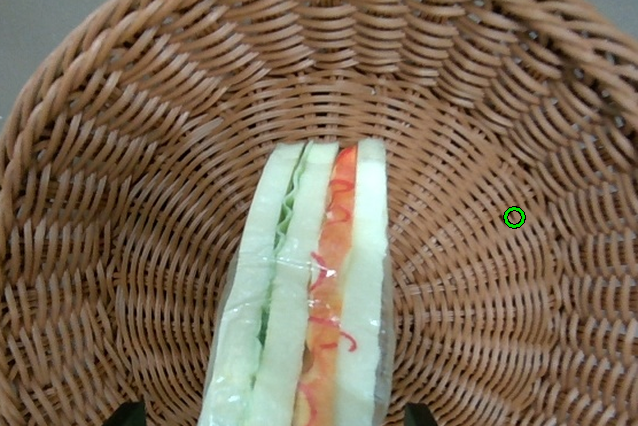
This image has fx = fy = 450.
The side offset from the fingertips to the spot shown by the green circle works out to 104 millimeters to the right.
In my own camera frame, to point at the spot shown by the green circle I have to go up.
